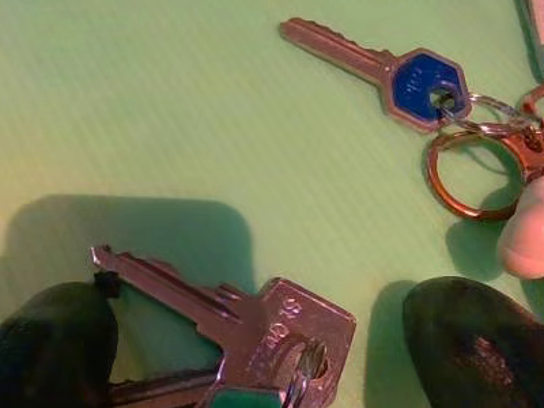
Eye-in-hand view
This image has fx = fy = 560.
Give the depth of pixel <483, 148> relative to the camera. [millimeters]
approximately 140 mm
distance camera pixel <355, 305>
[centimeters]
approximately 11.4 cm
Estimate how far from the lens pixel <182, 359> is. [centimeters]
approximately 10.4 cm
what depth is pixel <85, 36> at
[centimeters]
approximately 13.6 cm
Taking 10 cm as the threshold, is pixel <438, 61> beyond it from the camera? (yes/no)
yes
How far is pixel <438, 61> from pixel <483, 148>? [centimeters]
approximately 2.6 cm
